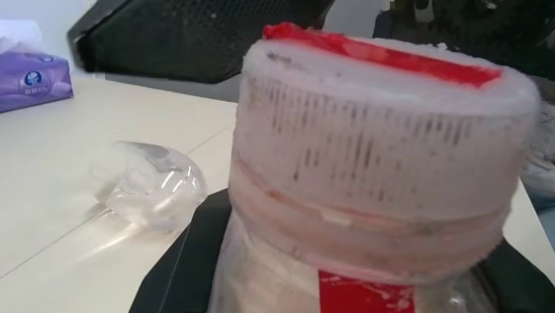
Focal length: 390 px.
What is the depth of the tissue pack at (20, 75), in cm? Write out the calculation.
Actual size: about 7.7 cm
Endpoints: (16, 52), (27, 106)
Apparent size = sqrt((27 - 16)^2 + (106 - 52)^2) = 55 px
Depth = focal length * actual size / apparent size = 390 * 7.7 / 55 = 54.6 cm
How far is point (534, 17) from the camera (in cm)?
10.0
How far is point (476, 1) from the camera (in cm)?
10.5
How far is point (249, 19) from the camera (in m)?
0.08
